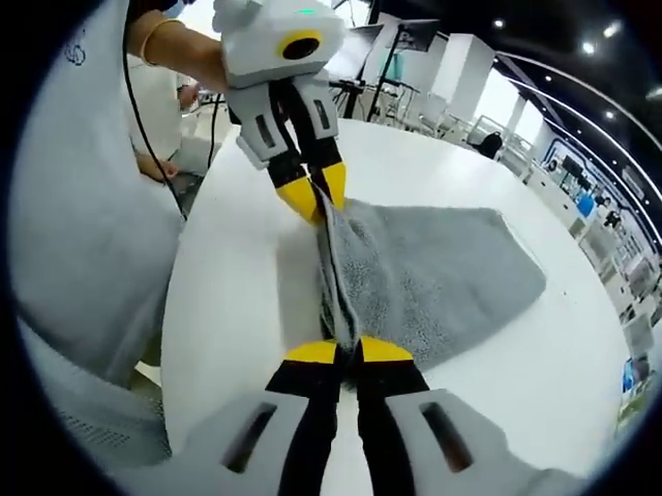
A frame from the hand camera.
whats closer to the camera the point at (379,350) or the point at (442,79)
a) the point at (442,79)
b) the point at (379,350)
b
Would you say the point at (402,131) lies more than 100cm from where the camera is?
a) Yes
b) No
b
Please tell me the depth of the point at (405,121) as seen from the camera.
a) 561cm
b) 258cm
b
The point at (402,131) from the point at (493,152), distance?
a) 219cm
b) 104cm
a
